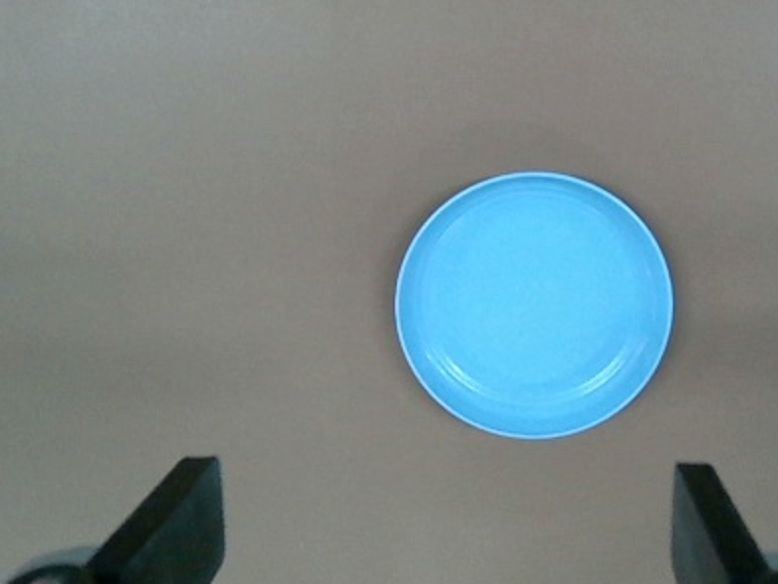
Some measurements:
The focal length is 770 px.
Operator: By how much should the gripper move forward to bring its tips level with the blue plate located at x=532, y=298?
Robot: 39.8 cm
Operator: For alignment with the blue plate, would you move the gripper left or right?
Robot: Right
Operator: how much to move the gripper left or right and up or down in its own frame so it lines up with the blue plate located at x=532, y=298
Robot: 3.5 cm to the right and 5.8 cm down
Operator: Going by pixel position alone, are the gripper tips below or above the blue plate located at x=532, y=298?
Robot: Below
